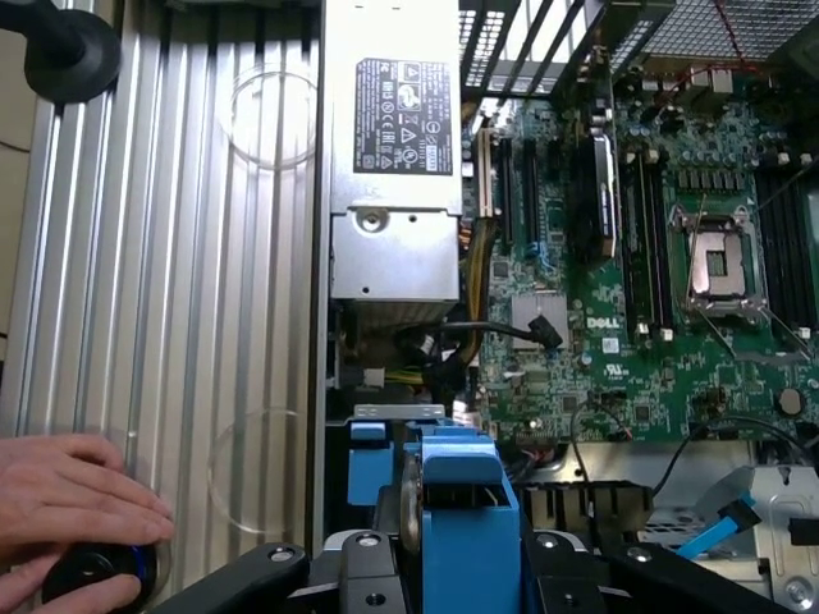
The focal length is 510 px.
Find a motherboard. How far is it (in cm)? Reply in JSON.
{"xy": [683, 320], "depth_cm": 40.9}
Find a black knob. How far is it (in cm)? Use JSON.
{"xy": [90, 563], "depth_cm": 32.4}
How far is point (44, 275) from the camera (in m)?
0.403
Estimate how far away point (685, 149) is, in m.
0.432
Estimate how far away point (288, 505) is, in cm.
38.9
